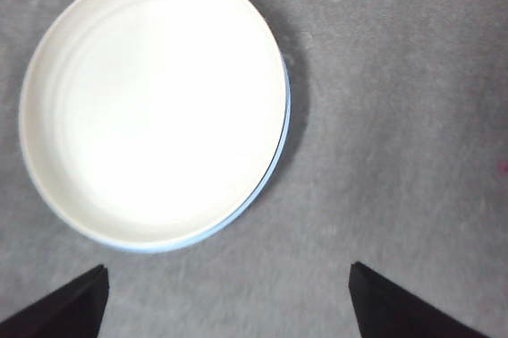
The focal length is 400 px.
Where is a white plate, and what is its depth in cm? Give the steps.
Pixel: (151, 111)
Opposite edges: (33, 183), (273, 38)
Span in pixels = √((273 - 33)² + (183 - 38)²) = 280 px
Physical span ≈ 20.6 cm
Depth = focal length × physical span / span in pixels = 400 × 20.6 / 280 = 29.4 cm
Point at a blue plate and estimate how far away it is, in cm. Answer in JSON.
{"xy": [279, 151], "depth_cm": 27.0}
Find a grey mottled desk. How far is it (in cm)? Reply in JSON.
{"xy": [401, 145], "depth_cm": 27.3}
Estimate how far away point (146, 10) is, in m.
0.33
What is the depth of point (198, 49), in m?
0.32
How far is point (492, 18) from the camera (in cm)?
27.4
